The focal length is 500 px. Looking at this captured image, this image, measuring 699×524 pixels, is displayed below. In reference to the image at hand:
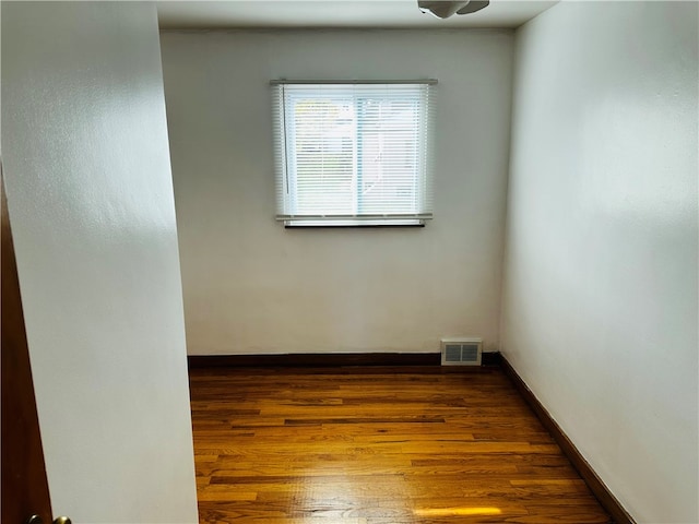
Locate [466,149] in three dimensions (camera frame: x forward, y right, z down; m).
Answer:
(3.42, 0.81, -0.78)

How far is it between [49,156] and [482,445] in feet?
8.06

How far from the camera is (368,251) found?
3.56 meters

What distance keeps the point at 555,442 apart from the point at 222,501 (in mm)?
1739

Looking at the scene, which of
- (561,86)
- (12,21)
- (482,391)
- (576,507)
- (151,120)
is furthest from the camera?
(482,391)

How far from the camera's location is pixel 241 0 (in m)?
2.59

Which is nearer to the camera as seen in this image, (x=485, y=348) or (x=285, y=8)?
(x=285, y=8)

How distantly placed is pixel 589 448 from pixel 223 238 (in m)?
2.56

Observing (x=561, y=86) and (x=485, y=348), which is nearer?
(x=561, y=86)

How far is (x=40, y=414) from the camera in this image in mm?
873

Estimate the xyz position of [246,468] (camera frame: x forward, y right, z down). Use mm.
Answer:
(2498, -517, 1037)

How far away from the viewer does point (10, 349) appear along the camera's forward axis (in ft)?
2.32

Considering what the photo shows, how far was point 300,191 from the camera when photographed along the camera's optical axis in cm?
342

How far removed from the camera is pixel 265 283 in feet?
11.8

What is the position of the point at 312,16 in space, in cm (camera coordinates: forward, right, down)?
(294, -22, -145)

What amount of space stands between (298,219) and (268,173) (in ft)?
1.25

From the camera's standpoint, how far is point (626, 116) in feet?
6.53

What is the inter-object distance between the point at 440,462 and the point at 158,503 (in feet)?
5.00

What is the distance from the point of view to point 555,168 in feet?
8.82

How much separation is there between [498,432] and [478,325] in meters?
1.03

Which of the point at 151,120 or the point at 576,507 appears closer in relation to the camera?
the point at 151,120

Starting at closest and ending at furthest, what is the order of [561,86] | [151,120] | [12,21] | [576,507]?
[12,21] < [151,120] < [576,507] < [561,86]

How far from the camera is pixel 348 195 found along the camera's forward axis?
11.3 ft
